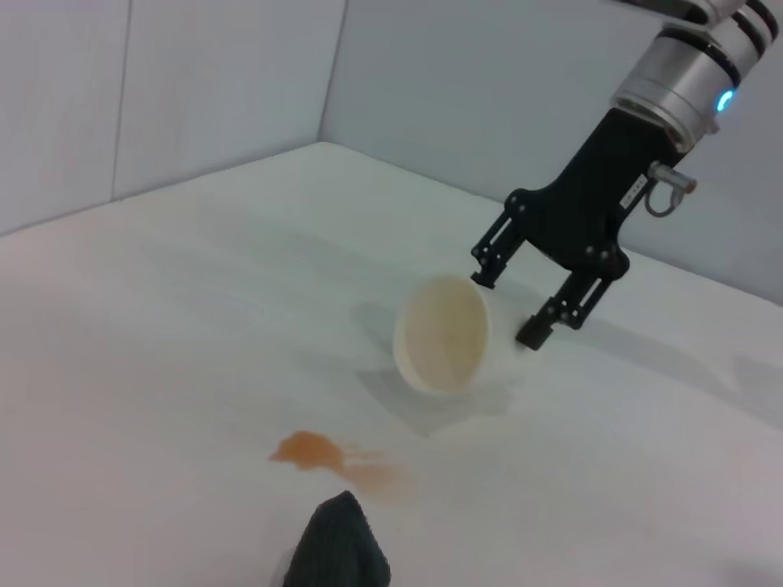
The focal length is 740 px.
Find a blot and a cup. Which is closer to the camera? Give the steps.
Blot: at (311, 451), depth ≈ 41.0 cm
Cup: at (455, 330), depth ≈ 47.3 cm
Comparison: 41.0 < 47.3
Closer to the camera: blot
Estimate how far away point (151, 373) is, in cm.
43.6
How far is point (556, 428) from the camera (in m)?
0.50
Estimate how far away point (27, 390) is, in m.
0.40
